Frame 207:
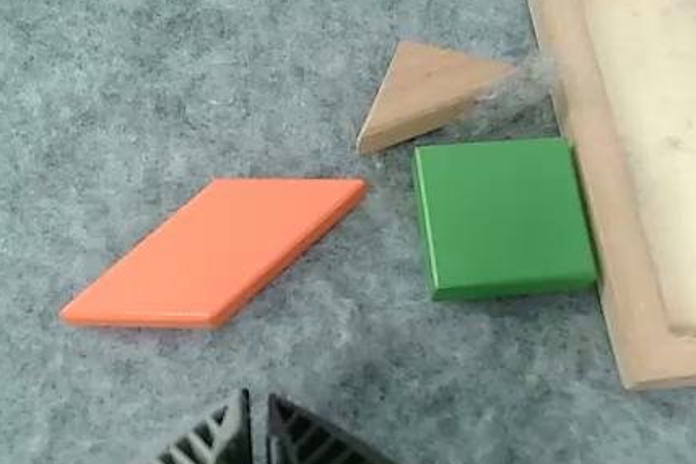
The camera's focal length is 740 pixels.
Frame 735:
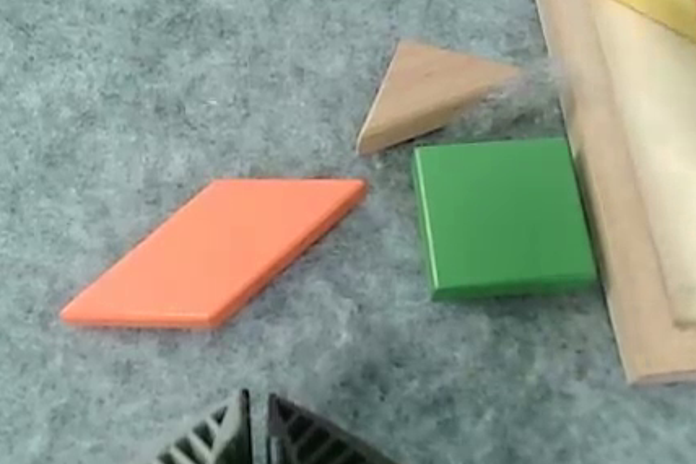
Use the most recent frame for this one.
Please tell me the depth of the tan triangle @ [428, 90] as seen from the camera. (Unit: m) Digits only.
0.173
